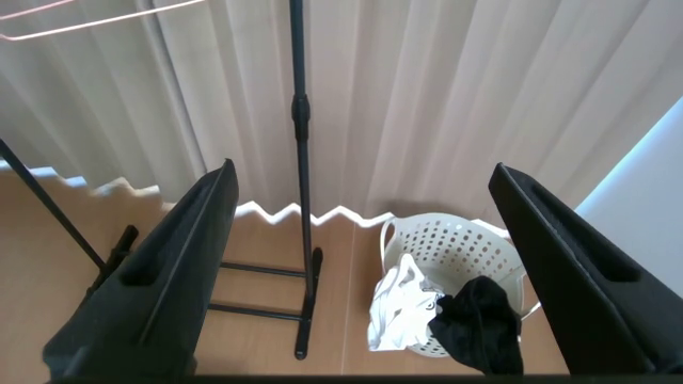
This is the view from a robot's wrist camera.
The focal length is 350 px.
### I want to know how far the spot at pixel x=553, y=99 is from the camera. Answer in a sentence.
The camera is separated from the spot at pixel x=553, y=99 by 98.4 cm.

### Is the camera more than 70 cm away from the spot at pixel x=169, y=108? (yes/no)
yes

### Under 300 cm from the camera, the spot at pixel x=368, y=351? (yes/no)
yes

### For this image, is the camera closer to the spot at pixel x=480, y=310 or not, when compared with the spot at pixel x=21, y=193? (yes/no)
yes

